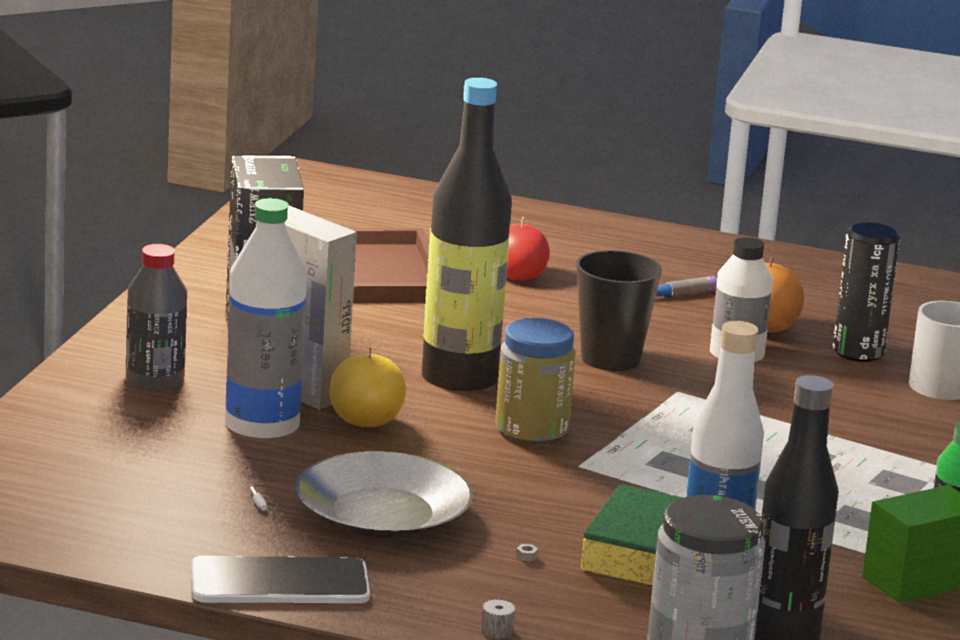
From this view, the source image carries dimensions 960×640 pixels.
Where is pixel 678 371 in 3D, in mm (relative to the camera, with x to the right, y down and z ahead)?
(197, 51, 3015)

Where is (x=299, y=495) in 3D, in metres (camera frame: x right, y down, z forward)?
(-0.158, 0.153, 2.652)

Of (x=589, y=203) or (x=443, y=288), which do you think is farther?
(x=589, y=203)

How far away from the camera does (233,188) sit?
297.3 cm

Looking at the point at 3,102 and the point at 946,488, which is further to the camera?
the point at 3,102

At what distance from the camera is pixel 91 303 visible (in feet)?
16.165

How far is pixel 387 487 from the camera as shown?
107.15 inches

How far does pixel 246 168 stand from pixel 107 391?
0.265 metres

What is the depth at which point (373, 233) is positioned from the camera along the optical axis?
10.700 ft

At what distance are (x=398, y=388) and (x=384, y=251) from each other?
45.0 cm

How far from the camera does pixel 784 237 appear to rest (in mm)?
5417

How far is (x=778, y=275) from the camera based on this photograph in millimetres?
3090

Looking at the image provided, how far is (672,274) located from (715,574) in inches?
34.91

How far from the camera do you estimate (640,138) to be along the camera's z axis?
19.213 ft

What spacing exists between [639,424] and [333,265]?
0.332m

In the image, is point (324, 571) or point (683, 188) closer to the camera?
point (324, 571)

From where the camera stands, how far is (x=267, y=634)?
249.5cm
